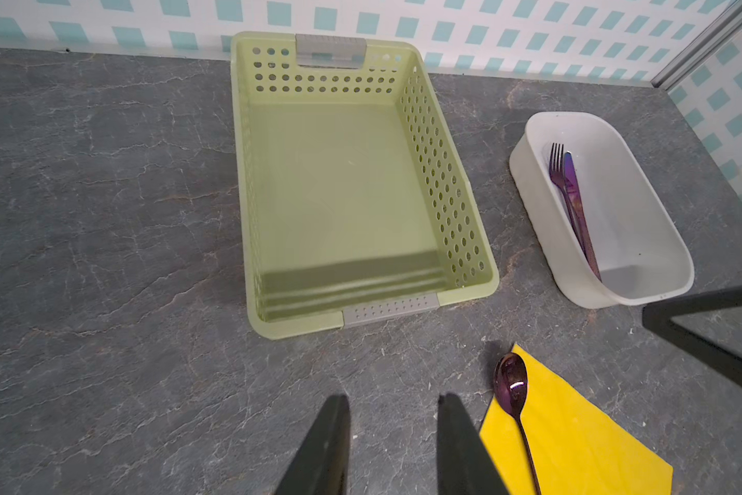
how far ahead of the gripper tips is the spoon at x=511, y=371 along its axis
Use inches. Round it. 7 in
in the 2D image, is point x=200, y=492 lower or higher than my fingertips Lower
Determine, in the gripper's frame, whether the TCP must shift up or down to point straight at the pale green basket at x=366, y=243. Down
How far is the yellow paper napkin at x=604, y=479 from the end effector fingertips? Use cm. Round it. 37 cm
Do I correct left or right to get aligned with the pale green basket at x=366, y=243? Left
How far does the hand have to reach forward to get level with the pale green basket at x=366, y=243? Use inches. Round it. 11 in
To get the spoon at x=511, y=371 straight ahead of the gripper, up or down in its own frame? Down
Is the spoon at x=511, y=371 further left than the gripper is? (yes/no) No
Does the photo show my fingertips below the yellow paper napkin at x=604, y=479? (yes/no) No
